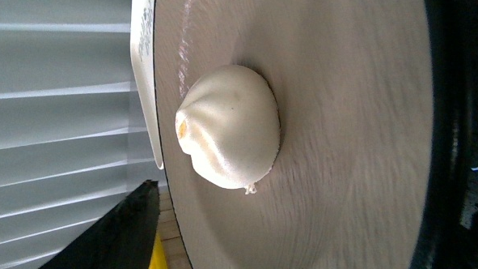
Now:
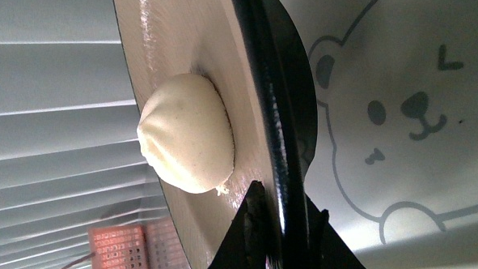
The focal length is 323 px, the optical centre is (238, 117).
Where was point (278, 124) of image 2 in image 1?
moved
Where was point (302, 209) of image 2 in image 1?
on the gripper
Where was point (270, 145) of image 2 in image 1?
on the gripper
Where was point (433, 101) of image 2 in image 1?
out of view
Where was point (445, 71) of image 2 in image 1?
out of view
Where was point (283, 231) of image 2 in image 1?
on the gripper
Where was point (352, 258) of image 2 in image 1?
on the gripper
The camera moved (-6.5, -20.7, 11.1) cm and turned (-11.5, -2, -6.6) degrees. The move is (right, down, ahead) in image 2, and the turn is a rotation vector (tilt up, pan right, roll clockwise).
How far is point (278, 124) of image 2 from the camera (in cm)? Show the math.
In image 1: it moved, so can't triangulate
Estimated depth ≈ 5.9 cm
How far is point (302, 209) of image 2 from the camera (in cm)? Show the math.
In image 1: it moves with the camera, so can't triangulate
Estimated depth ≈ 6.4 cm
